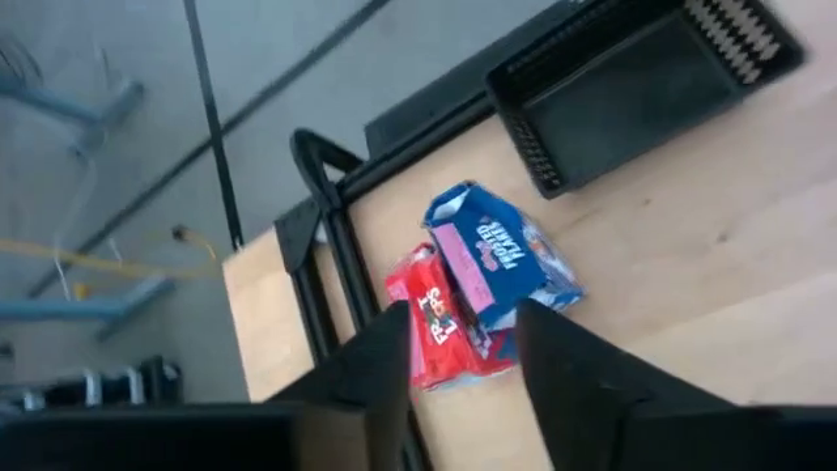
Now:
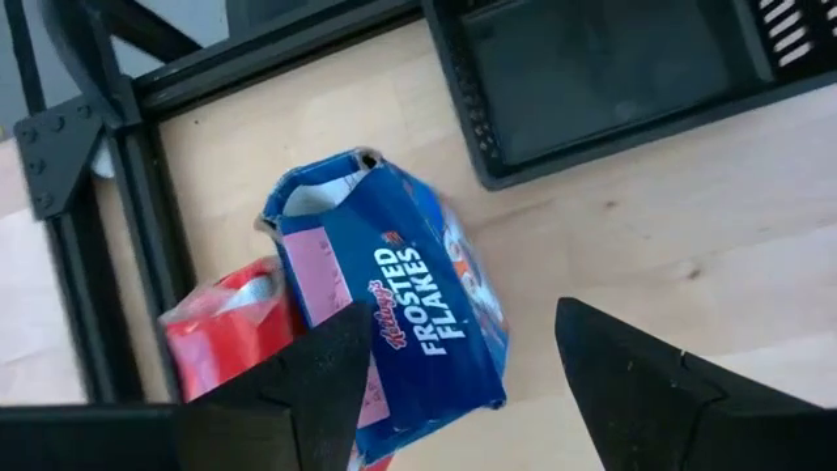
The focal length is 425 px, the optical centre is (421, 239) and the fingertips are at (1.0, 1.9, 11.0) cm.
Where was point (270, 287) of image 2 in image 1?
[431, 251]
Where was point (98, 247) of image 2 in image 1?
[318, 287]
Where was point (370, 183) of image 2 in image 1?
[471, 194]
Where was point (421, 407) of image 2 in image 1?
[508, 295]
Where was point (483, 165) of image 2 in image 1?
[542, 186]
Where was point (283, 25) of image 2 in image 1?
[411, 137]
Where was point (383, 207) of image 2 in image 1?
[479, 204]
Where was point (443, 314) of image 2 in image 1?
[513, 247]
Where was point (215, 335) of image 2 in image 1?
[408, 277]
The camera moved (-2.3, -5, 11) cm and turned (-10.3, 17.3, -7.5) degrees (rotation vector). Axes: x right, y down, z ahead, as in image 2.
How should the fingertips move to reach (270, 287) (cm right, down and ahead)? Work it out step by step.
Match in image 1: (431, 251)
Lens distortion: small
Corrected for the turn = (431, 251) rotated by (10.3, -17.3, 7.5) degrees = (302, 165)
Shift in y = 165 − 287 = -122 px
Pixels from centre = 165 − 239 = -74 px
Depth = (focal length × move down − pixels from centre × move ahead) / shift = (425 × (-5) − (-74) × 11) / (-122) = (-2125 − (-814)) / (-122) = -1311 / (-122) = 10.7 cm
Right of the camera = (x − centre x) × depth / focal length = (270 − 421) × 10.7 / 425 = -3.8 cm
Down from the camera = (y − centre y) × depth / focal length = (287 − 239) × 10.7 / 425 = 1.2 cm
From the fingertips = (right, down, depth) − fingertips = (-3.8, 1.2, 10.7) − (1.0, 1.9, 11.0) = (-4.8, -0.7, -0.3) cm
Between the fingers? maybe
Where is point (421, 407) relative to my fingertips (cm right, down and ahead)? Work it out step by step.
Match in image 1: (508, 295)
Lens distortion: small
Corrected for the turn = (508, 295) rotated by (10.3, -17.3, 7.5) degrees = (375, 220)
Shift in y = 220 − 407 = -187 px
Pixels from centre = 220 − 239 = -19 px
Depth = (focal length × move down − pixels from centre × move ahead) / shift = (425 × (-5) − (-19) × 11) / (-187) = (-2125 − (-209)) / (-187) = -1916 / (-187) = 10.2 cm
Right of the camera = (x − centre x) × depth / focal length = (421 − 421) × 10.2 / 425 = 0.0 cm
Down from the camera = (y − centre y) × depth / focal length = (407 − 239) × 10.2 / 425 = 4.0 cm
From the fingertips = (right, down, depth) − fingertips = (0.0, 4.0, 10.2) − (1.0, 1.9, 11.0) = (-1.0, 2.1, -0.8) cm
Between the fingers? maybe
